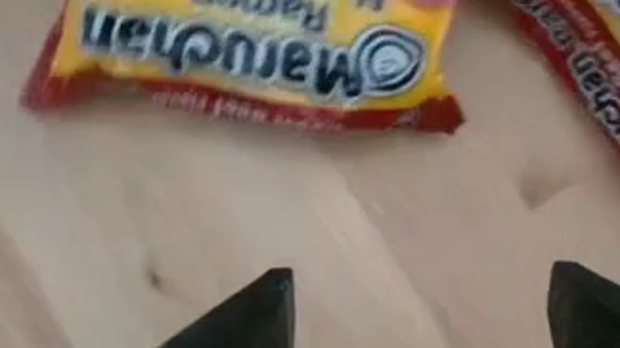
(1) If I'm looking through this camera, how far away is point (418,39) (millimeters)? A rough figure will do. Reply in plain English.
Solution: Looking through the camera, point (418,39) is about 176mm away.
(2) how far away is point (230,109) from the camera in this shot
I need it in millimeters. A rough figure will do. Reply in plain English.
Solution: The distance between the camera and point (230,109) comes out to 185mm.
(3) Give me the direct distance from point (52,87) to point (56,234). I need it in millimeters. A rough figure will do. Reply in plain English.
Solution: The distance from point (52,87) to point (56,234) is 43mm.
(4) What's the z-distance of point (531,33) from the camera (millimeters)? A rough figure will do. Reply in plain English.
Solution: The camera is separated from point (531,33) by 200mm.
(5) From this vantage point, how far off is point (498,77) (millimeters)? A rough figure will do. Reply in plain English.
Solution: The camera sees point (498,77) at a depth of 199mm.
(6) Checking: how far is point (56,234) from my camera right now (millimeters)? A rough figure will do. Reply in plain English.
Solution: The distance between the lens and point (56,234) is 189mm.
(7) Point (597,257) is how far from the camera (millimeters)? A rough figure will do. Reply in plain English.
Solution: From the look of it, point (597,257) is 188mm from the camera.
